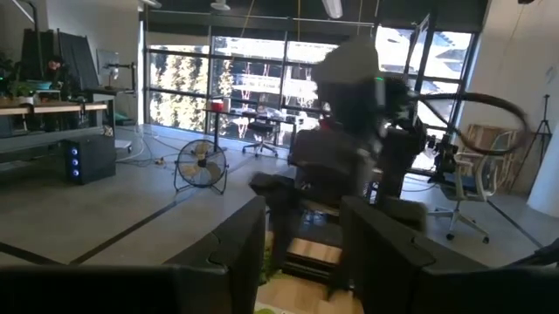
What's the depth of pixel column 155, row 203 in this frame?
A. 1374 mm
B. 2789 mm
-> B
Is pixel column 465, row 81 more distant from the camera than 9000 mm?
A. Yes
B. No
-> B
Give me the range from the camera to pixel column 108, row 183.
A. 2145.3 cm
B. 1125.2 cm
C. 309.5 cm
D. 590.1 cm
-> C
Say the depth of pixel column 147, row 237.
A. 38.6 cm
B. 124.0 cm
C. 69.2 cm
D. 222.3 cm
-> D
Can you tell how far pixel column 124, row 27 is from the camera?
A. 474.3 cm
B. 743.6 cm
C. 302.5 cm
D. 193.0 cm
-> A
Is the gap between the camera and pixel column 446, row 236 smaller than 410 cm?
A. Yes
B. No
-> A
